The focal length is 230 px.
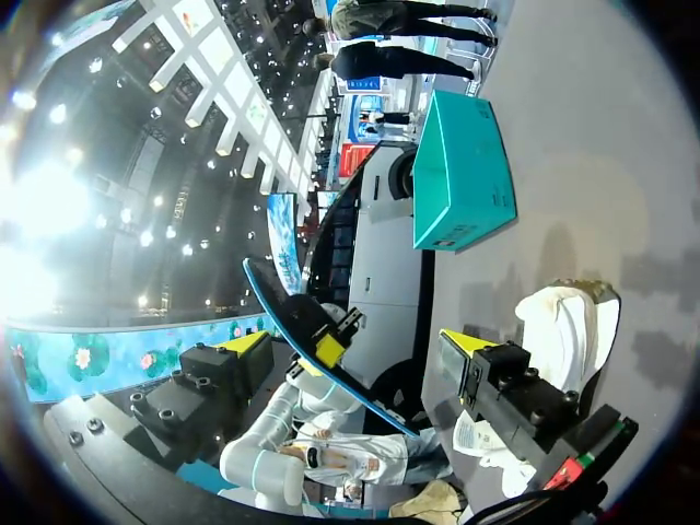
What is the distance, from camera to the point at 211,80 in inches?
160.12

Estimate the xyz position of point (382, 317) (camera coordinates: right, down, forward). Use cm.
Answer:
(30.6, 73.9, 253.6)

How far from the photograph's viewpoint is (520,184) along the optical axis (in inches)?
12.94

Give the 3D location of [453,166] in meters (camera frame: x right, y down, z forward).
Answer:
(0.173, -0.150, 0.364)

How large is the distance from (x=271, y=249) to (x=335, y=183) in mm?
2997

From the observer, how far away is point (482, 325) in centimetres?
45.4

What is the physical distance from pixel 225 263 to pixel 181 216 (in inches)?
79.39

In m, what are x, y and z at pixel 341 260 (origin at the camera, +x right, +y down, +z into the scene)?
(-0.164, 0.107, 2.872)

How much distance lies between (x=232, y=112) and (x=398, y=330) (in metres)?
6.958

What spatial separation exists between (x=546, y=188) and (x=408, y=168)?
9.143 ft

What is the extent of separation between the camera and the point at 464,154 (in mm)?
369

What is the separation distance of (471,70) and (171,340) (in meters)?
7.504

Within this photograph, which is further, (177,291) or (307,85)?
(307,85)

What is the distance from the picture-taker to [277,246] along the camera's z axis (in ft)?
23.319

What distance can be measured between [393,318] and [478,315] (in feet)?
7.014

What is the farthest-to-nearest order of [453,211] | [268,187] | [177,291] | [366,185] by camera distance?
[268,187] → [177,291] → [366,185] → [453,211]

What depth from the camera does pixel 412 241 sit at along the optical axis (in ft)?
8.821

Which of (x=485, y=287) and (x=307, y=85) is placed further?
(x=307, y=85)

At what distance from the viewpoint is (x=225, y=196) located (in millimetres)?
5855

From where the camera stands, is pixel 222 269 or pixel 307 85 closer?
pixel 222 269

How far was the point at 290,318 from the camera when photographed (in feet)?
1.017

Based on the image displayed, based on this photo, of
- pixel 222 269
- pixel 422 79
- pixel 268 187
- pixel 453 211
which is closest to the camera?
pixel 453 211

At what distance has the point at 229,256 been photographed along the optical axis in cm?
617.6
